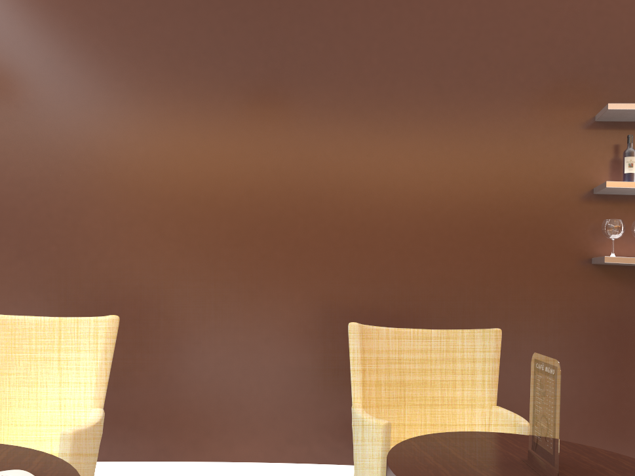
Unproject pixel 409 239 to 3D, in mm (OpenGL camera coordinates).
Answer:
(561, -8, -3556)

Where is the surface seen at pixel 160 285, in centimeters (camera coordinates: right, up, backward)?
(-92, -27, -339)

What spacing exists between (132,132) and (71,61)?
1.73 ft

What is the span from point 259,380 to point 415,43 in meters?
2.28

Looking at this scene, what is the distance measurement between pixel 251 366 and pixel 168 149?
4.51 feet

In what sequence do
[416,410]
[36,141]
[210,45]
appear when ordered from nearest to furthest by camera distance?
[416,410]
[36,141]
[210,45]

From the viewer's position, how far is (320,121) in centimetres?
357

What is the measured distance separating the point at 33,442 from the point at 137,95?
6.57ft

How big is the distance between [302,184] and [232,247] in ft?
1.85

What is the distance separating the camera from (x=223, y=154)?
3.49m

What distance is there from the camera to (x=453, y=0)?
365 cm

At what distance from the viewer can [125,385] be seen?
3.32m

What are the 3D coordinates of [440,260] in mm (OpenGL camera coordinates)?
(752, -136, -3548)

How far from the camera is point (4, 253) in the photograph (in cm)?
322

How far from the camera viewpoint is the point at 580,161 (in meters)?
3.52

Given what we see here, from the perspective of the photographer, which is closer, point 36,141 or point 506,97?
point 36,141

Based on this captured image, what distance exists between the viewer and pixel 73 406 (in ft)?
7.37

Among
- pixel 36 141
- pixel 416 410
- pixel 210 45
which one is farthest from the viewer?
pixel 210 45

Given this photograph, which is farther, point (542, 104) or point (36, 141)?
point (542, 104)

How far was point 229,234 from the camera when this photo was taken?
3.47 meters

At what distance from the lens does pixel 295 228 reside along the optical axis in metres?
3.52

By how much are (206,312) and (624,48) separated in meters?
2.98
